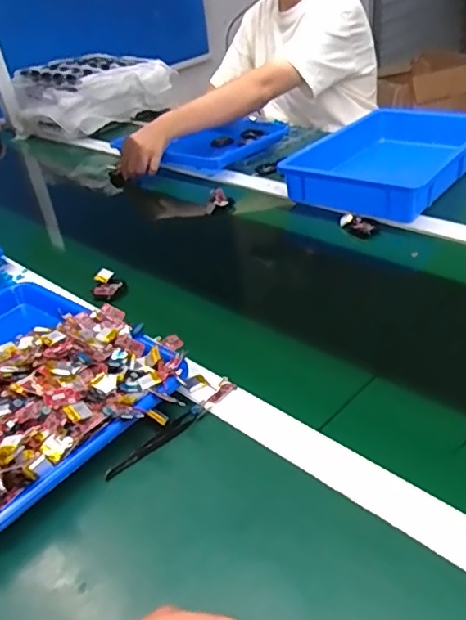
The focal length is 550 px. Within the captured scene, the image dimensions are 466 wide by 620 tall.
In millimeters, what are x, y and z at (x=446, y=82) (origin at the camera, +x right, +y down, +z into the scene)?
(906, -965, 2332)

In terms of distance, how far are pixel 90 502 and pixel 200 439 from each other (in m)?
0.106

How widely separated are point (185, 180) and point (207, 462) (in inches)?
27.92

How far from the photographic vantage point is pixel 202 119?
1062mm

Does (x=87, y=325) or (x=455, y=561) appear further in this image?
(x=87, y=325)

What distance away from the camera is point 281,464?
0.458 m

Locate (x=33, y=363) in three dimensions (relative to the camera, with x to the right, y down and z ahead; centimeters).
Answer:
(-19.3, 5.3, 54.4)

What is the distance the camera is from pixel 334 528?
1.318 feet

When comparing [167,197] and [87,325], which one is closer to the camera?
[87,325]

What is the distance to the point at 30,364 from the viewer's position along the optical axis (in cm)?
53.8

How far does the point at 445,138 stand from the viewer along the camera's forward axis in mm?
1033

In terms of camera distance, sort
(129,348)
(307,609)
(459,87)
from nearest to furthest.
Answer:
(307,609)
(129,348)
(459,87)

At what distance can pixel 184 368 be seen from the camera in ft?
1.775

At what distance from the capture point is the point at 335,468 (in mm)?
454

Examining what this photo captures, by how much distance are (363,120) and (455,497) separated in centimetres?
79.0

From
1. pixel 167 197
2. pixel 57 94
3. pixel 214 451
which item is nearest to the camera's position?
pixel 214 451

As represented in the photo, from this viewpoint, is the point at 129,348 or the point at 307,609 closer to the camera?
the point at 307,609

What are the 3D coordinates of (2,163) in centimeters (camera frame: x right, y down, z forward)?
(-60.6, -38.3, 149.1)

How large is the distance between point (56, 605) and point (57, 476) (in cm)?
9.9

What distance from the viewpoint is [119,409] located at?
0.507 meters

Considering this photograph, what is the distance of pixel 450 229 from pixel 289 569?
1.831 ft

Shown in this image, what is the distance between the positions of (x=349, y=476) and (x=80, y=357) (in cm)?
28.0

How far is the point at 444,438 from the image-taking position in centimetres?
46.9
